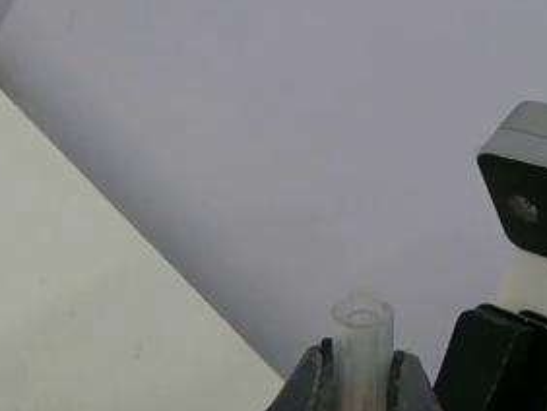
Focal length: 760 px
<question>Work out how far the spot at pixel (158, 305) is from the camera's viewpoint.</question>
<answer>75.3 cm</answer>
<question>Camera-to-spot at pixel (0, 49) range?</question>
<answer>89.5 cm</answer>
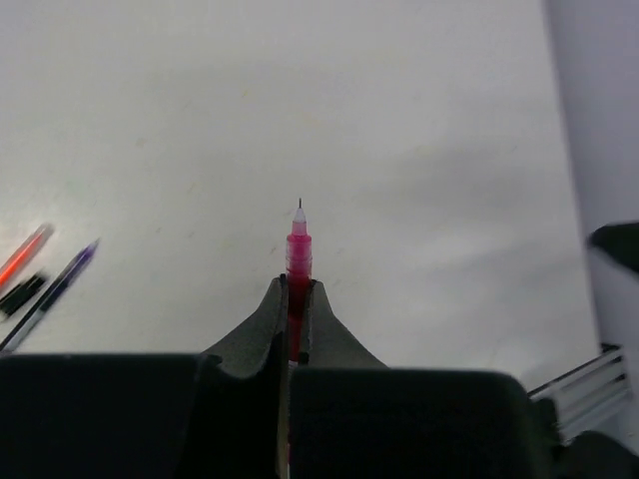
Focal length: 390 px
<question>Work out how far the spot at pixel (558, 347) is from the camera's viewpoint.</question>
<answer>56.1 cm</answer>
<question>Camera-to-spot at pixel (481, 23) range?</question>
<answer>53.3 cm</answer>
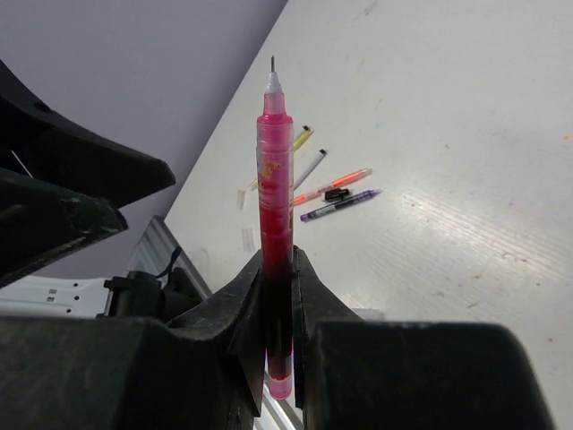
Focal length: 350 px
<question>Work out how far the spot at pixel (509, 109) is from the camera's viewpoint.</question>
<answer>36.0 cm</answer>
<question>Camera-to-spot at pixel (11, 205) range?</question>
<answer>13.4 cm</answer>
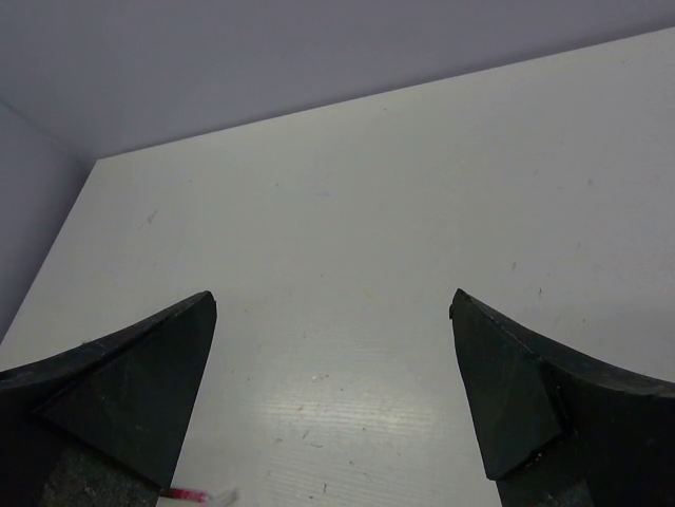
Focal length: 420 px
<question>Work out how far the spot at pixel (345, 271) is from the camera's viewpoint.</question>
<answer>48.7 cm</answer>
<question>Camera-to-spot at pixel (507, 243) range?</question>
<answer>42.5 cm</answer>
